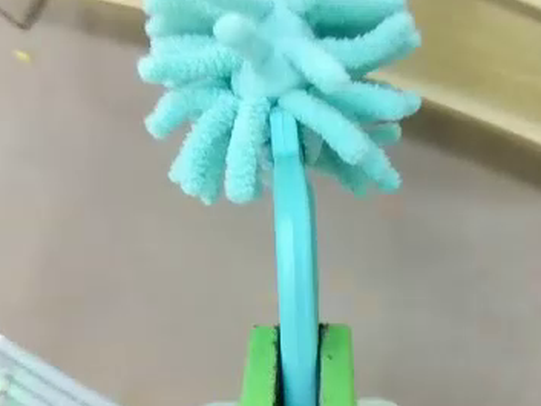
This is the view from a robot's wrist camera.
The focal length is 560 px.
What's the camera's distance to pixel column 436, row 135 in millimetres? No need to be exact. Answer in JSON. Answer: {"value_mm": 593}
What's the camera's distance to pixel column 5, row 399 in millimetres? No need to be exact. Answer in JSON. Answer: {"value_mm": 790}
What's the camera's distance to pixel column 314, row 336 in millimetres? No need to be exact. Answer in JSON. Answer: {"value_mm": 129}
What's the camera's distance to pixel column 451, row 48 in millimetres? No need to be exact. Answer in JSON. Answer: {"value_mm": 444}
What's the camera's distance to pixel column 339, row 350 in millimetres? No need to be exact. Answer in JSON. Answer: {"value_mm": 129}
